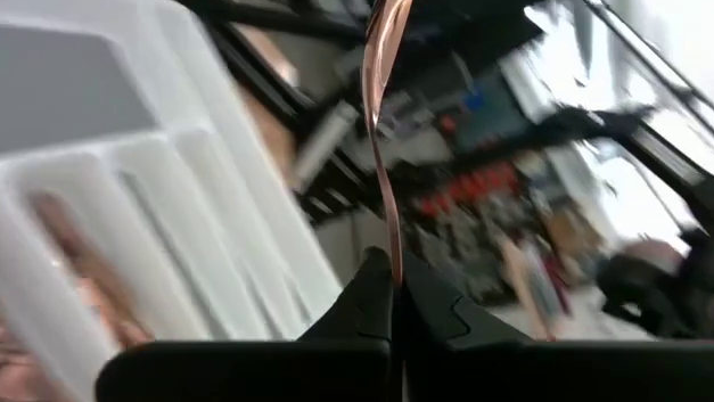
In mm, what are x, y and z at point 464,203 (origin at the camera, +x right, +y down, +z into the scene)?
(1016, 22, 3495)

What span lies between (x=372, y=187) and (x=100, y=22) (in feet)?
1.688

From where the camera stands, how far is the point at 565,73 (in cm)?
333.8

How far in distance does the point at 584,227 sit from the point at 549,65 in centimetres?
151.9

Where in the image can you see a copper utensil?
[388,210]

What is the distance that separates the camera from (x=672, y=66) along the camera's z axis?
2954 mm

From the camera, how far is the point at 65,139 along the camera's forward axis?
265 millimetres

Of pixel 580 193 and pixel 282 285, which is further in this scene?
pixel 580 193

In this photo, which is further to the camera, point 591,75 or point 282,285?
point 591,75

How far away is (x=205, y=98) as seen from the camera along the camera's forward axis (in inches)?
15.04

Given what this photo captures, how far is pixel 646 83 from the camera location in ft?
10.167

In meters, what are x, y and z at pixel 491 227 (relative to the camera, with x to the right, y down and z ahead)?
(1.155, 0.226, 3.158)

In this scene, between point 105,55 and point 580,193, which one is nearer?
point 105,55

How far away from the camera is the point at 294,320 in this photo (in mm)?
390

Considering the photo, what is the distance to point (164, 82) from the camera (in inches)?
13.52

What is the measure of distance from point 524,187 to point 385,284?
355.5cm

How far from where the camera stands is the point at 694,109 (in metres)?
2.945

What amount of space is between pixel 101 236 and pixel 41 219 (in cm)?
3.5
